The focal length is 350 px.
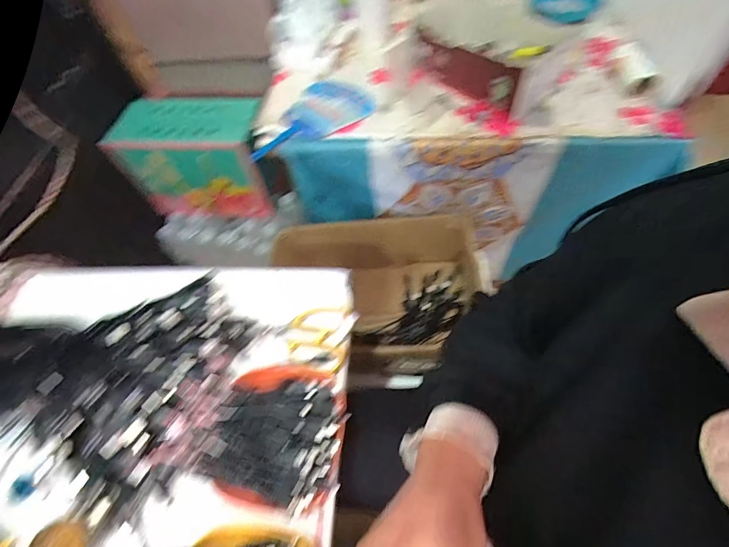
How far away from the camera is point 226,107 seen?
0.790 metres

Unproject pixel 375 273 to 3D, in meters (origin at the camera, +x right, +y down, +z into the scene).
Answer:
(0.027, 0.001, 0.875)

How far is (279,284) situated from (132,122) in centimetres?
61.6

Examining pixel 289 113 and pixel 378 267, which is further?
pixel 378 267

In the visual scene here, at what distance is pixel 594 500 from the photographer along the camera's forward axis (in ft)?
0.696

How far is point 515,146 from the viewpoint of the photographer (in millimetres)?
591

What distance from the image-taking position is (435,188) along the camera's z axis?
68.1 centimetres

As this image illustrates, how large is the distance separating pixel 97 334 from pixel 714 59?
1644 mm

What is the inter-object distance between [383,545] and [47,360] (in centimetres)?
41.9

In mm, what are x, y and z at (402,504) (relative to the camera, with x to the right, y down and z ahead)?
(23, 141, 213)

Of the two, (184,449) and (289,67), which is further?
(289,67)

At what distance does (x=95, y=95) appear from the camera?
743 millimetres

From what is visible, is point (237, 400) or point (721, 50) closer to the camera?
point (237, 400)

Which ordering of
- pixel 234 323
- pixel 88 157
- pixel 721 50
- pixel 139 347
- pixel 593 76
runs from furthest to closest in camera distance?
pixel 721 50
pixel 88 157
pixel 593 76
pixel 234 323
pixel 139 347

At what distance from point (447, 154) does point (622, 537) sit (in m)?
0.547

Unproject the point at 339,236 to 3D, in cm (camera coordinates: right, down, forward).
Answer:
(-5.8, -8.4, 80.2)

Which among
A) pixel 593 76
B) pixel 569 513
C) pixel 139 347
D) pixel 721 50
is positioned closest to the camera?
pixel 569 513

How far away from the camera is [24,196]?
22.30 inches

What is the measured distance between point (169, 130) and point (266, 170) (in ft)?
0.730

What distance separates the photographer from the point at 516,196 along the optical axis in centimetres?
68.8

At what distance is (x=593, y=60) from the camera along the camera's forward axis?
26.02 inches

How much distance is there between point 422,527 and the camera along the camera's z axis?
7.72 inches

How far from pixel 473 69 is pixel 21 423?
812 mm
